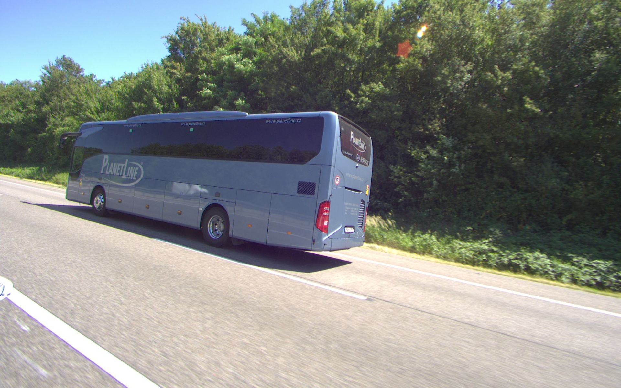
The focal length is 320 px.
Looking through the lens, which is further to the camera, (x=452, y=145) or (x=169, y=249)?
(x=452, y=145)

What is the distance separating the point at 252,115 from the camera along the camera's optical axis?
8012mm

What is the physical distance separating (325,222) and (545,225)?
41.0 ft

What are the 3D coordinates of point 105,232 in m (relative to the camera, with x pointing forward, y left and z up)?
(8.85, 5.72, -0.80)

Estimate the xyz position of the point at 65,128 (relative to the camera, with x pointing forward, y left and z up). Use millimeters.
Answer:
(38803, 29912, 8673)

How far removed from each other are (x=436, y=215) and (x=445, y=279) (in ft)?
29.3

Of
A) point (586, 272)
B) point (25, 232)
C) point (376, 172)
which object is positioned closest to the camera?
point (376, 172)

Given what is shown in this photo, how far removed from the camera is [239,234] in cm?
807

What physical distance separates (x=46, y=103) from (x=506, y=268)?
58793 mm

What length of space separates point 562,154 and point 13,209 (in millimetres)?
22117

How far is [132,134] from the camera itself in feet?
35.3

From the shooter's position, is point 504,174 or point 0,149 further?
point 0,149

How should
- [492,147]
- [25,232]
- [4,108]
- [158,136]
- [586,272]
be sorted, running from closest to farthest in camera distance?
[25,232] < [158,136] < [586,272] < [492,147] < [4,108]

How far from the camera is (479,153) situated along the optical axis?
15.5 meters

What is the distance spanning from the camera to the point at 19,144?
4303cm

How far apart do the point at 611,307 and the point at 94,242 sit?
12.0 meters

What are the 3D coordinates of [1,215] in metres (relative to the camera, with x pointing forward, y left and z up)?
(9.52, 9.25, -0.37)

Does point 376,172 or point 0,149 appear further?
point 0,149

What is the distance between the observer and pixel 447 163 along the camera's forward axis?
15.6 m

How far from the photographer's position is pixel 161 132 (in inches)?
399

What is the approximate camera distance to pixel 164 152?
9.65 m

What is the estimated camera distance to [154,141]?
397 inches

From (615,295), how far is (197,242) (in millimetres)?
11929
